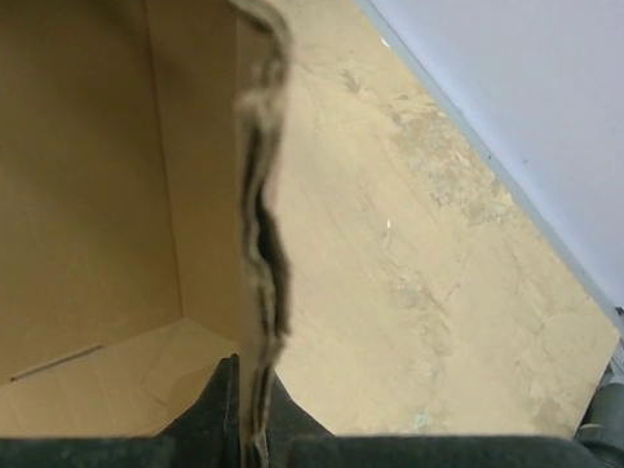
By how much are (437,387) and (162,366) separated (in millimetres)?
252

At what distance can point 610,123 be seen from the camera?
1.780 ft

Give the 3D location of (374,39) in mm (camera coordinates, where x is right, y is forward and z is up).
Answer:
(59, 561, 189)

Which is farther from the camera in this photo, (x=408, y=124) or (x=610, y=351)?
(x=610, y=351)

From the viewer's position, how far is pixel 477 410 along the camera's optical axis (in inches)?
20.44

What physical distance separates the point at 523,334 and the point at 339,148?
26.1 cm

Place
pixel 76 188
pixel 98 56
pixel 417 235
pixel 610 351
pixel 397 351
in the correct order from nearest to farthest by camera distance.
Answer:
pixel 98 56 < pixel 76 188 < pixel 397 351 < pixel 417 235 < pixel 610 351

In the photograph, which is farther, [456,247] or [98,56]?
[456,247]

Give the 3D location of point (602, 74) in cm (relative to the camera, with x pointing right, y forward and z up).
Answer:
(25.1, 51.9, 13.9)

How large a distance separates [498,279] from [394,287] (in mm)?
128

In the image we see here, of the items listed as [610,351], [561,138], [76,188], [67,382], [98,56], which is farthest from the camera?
[610,351]

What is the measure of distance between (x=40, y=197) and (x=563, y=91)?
469mm

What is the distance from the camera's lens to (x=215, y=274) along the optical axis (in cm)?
35.8

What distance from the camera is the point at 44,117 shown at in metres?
0.279

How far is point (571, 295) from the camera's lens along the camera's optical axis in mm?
620

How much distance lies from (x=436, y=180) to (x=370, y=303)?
149 mm

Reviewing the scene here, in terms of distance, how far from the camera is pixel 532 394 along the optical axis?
558 millimetres

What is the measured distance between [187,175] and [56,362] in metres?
0.153

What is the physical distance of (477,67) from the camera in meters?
0.578

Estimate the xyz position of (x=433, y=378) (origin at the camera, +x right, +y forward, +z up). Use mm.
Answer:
(105, 503, -127)

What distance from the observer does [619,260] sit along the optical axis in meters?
0.637

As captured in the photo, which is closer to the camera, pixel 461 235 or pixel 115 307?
pixel 115 307

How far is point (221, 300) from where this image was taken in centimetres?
37.1
